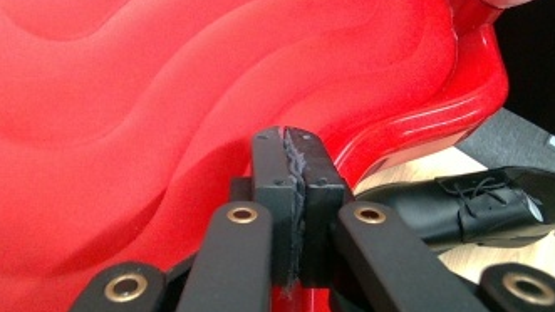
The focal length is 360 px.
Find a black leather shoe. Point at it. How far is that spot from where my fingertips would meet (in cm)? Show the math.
Where the fingertips would meet: at (279, 173), depth ≈ 11.2 cm
Black leather shoe: at (493, 207), depth ≈ 39.3 cm
Forward = object depth − fingertip depth = 39.3 − 11.2 = 28.1 cm
Right of the fingertips ≈ 26.1 cm
Down from the fingertips ≈ 5.4 cm
Distance = √(forward² + right² + down²) = √(28.1² + 26.1² + 5.4²) = 38.7 cm
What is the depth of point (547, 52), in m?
1.093
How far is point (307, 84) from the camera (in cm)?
14.0
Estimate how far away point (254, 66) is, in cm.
13.2
